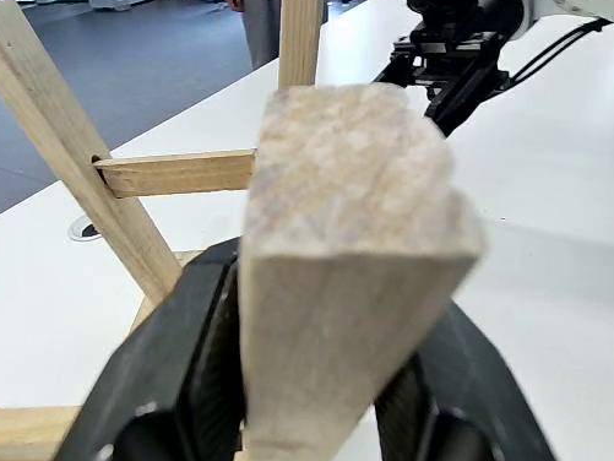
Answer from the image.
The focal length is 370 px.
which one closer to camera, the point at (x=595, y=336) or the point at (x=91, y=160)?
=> the point at (x=91, y=160)
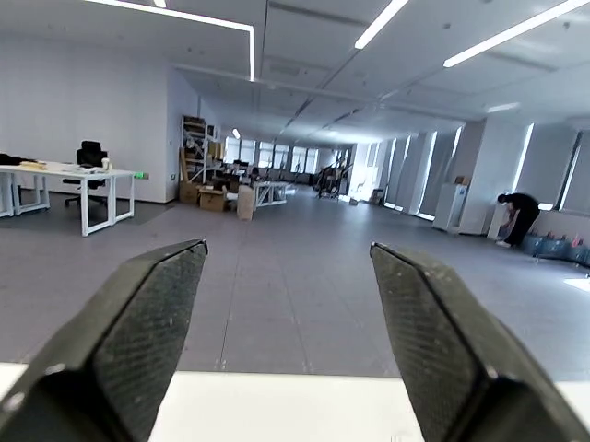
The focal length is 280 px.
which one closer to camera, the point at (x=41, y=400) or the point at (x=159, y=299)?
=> the point at (x=41, y=400)
